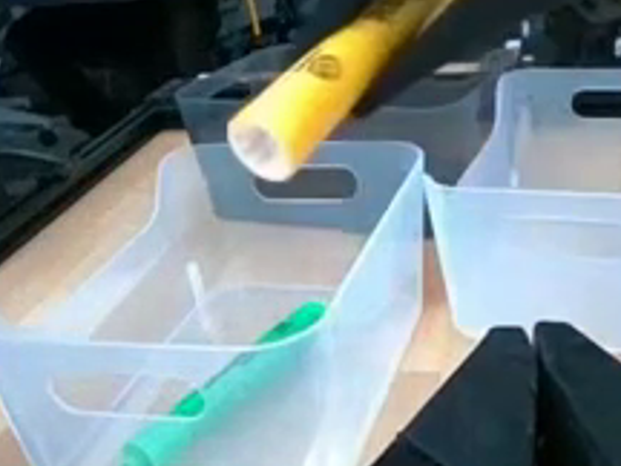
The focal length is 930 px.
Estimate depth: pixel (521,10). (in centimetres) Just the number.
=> 22.5
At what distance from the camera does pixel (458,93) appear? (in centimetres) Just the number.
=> 60.1
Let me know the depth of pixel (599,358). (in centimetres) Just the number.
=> 9.1
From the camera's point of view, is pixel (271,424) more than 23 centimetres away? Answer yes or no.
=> Yes.
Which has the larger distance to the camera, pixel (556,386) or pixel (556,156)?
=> pixel (556,156)
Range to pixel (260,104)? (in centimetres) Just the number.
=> 21.8
